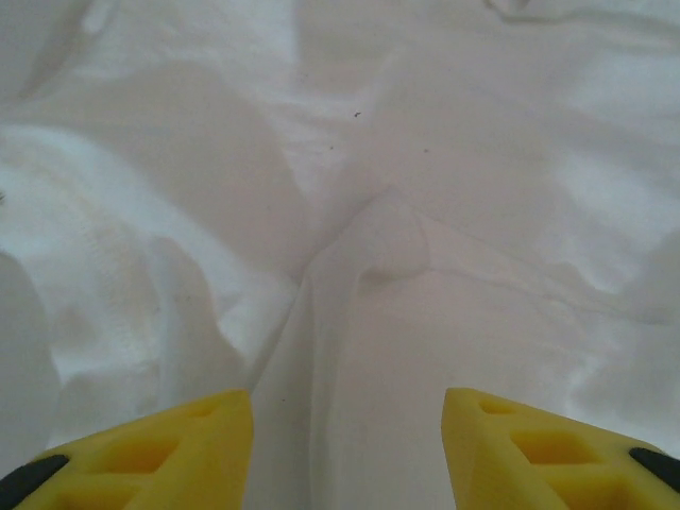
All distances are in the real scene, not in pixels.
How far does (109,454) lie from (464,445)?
0.06 m

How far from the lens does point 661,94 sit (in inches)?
8.15

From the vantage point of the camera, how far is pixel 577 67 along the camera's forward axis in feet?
0.65

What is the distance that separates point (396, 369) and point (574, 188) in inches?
4.48

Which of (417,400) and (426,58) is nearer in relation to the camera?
(417,400)

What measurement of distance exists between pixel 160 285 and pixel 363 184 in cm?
8.1

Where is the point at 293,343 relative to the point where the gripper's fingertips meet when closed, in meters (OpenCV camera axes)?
(-0.017, -0.004, 0.049)

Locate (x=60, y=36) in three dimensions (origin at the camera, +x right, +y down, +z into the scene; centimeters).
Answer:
(-9.8, -7.6, 14.4)

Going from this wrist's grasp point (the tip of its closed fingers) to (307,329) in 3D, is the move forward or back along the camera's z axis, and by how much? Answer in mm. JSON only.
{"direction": "forward", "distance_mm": 51}

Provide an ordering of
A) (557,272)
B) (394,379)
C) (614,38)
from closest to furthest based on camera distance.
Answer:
(394,379)
(557,272)
(614,38)

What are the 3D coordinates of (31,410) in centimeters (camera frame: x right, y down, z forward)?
(-9.1, 4.6, 12.1)

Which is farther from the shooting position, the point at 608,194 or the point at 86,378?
the point at 608,194

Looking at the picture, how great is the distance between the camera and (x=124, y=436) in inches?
2.79

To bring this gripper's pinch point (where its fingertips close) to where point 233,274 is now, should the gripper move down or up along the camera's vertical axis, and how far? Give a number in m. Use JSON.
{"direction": "up", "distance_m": 0.028}

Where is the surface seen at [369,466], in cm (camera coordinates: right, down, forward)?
(1.0, 7.2, 14.0)

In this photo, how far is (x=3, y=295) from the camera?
0.410 feet

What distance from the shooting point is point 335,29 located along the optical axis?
17.0cm

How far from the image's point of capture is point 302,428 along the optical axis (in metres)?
0.14

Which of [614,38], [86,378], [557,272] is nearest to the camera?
[86,378]

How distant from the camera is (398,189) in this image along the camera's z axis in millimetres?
163

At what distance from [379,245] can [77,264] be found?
0.333ft

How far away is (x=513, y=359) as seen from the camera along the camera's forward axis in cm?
16.0

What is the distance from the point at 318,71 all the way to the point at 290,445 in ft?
0.45

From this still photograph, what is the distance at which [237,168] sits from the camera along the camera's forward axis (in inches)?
5.89

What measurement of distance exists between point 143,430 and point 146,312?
2.67 inches

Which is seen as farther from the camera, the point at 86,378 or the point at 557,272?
the point at 557,272

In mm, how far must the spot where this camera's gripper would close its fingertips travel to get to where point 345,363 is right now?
52
